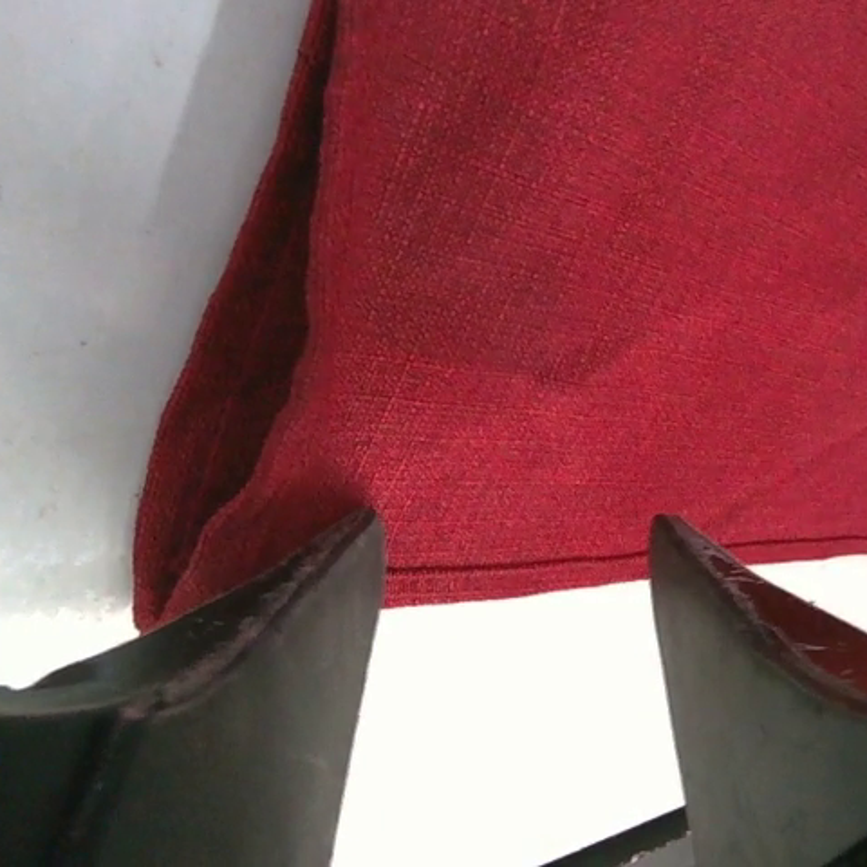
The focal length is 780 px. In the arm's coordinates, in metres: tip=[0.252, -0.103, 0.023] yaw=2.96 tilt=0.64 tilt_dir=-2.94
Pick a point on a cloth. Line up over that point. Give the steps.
Cloth: pixel (739, 266)
Going straight down, the gripper lands at: (462, 487)
Offset right in the picture ~ 0.074 m
Offset up in the picture ~ 0.029 m
Picture right, in the arm's axes = (cos(yaw), sin(yaw)) = (cos(2.96), sin(2.96)) = (-0.984, 0.181)
Picture up, in the arm's axes = (-sin(yaw), cos(yaw)) = (-0.181, -0.984)
Move = offset right * picture right + offset up * picture up = 0.074 * (-0.984, 0.181) + 0.029 * (-0.181, -0.984) = (-0.078, -0.015) m
New position = tip + move = (0.252, -0.103) + (-0.078, -0.015) = (0.174, -0.118) m
Length of the move = sqrt((-0.078)**2 + (-0.015)**2) = 0.079 m
Lined up already (within 0.02 m)? 0.079 >= 0.02, so no
